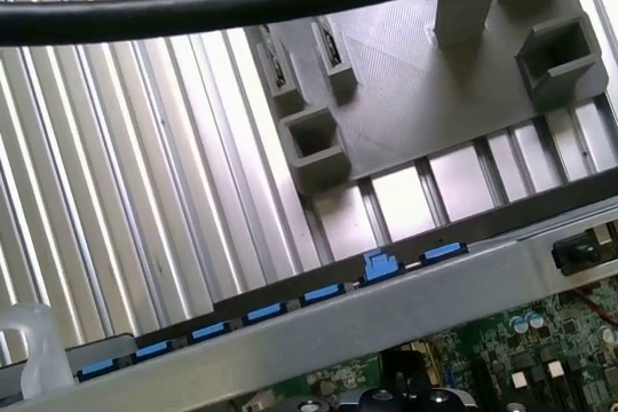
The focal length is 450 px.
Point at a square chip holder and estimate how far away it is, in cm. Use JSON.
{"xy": [476, 58], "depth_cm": 28.5}
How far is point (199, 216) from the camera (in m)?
0.306
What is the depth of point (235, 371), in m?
0.124
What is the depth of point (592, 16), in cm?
28.7
